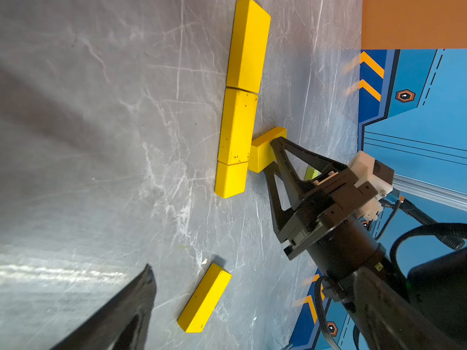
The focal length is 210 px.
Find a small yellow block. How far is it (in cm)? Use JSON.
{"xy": [262, 157], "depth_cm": 22.2}
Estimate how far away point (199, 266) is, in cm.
20.9
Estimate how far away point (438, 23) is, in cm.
37.7
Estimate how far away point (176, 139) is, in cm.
14.9
